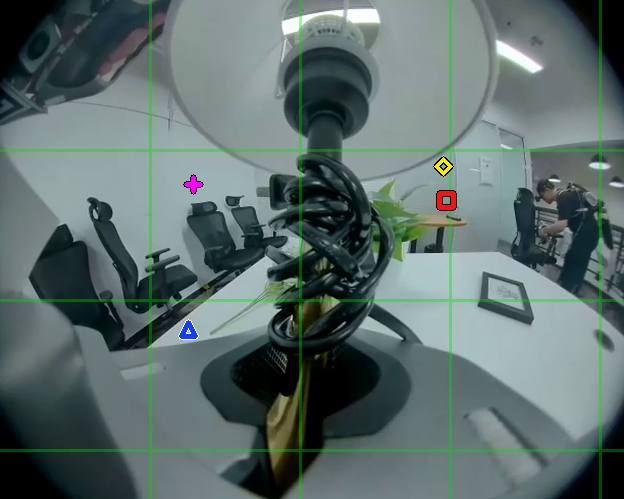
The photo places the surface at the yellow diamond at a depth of 1.63 m.
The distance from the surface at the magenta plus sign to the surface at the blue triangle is 1.98 m.
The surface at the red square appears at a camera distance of 1.77 m.
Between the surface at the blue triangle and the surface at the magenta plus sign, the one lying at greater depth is the surface at the magenta plus sign.
